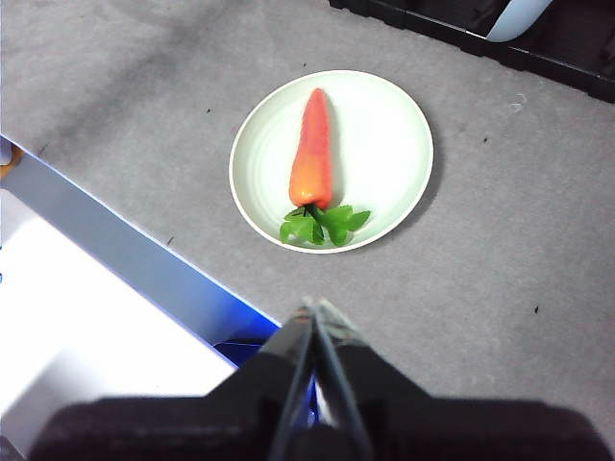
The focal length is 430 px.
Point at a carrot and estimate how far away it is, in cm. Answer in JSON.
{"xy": [310, 175], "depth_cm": 39.3}
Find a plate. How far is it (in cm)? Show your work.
Pixel: (381, 134)
Opposite edges: (238, 208), (423, 115)
Size in the image = √((423 − 238)² + (208 − 115)²) = 207 px
Real size ≈ 19.5 cm
Distance = focal length × real size / size in the image = 430 × 19.5 / 207 = 40.5 cm
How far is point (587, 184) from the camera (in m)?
0.383
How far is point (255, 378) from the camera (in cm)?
8.5
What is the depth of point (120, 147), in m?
0.496
